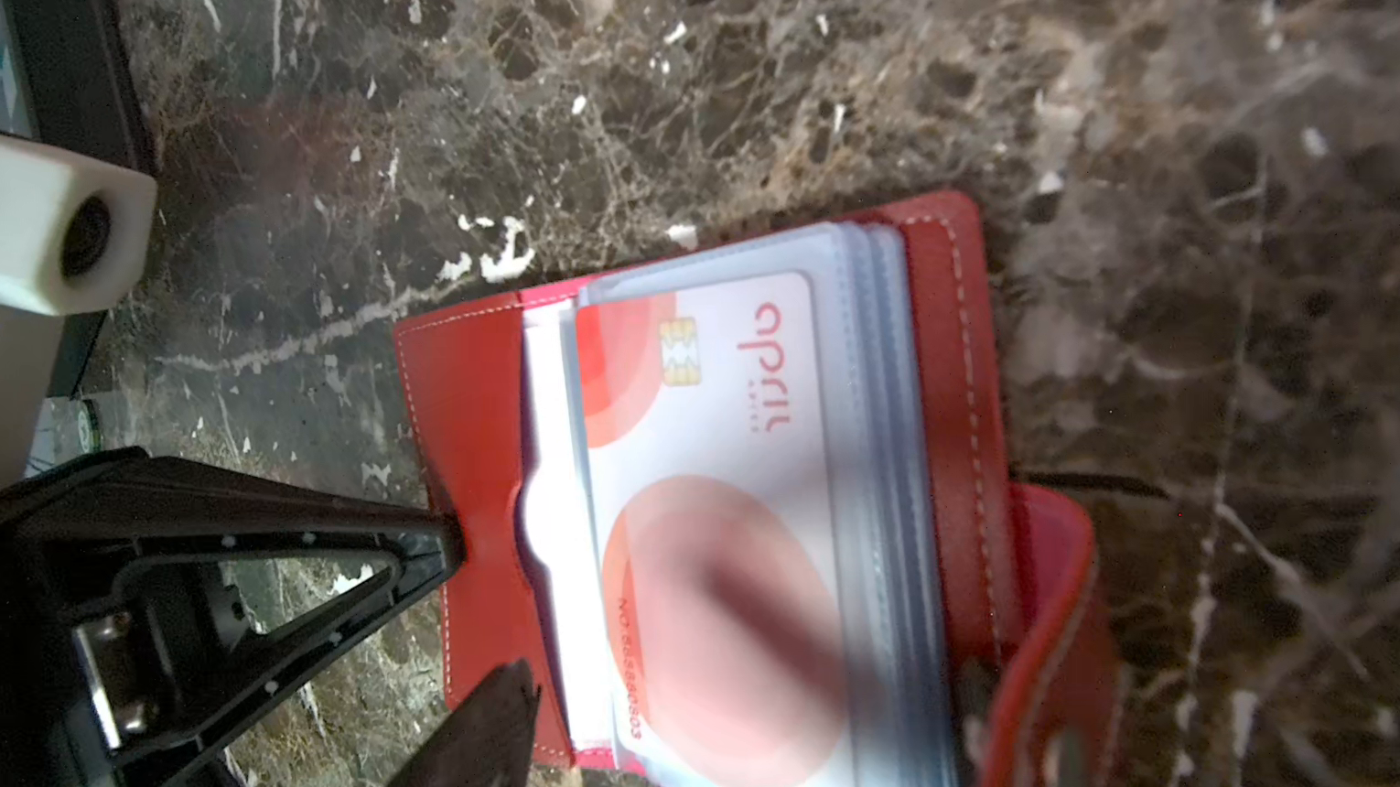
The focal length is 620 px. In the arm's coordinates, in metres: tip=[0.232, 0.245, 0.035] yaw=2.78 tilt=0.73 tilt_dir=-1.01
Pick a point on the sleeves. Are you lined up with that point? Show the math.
Sleeves: at (878, 443)
Going straight down, the gripper lands at: (760, 673)
Error right in the image: about 0.020 m
Error up in the image: about 0.038 m
Image right, in the arm's axes = (cos(yaw), sin(yaw)) = (cos(2.78), sin(2.78)) = (-0.935, 0.354)
Image up, in the arm's axes = (-sin(yaw), cos(yaw)) = (-0.354, -0.935)
Move = error right * image right + error up * image up = 0.020 * (-0.935, 0.354) + 0.038 * (-0.354, -0.935) = (-0.032, -0.028) m
New position = tip + move = (0.232, 0.245) + (-0.032, -0.028) = (0.200, 0.217) m
Distance to move = sqrt((-0.032)^2 + (-0.028)^2) = 0.043 m
Lined up (within 0.02 m)? 0.043 >= 0.02, so no
